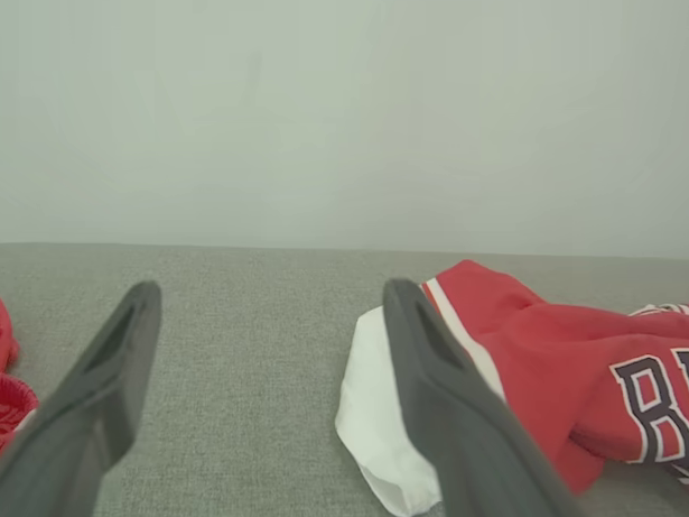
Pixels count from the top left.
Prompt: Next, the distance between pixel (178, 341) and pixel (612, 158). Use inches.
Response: 22.0 inches.

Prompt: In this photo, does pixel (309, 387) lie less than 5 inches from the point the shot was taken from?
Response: Nope.

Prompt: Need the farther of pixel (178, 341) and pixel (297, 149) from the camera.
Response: Pixel (297, 149).

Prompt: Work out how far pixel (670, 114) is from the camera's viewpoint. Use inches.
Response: 26.0 inches.

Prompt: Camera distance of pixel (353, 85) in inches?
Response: 23.0 inches.

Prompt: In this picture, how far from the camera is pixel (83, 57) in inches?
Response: 20.6 inches.

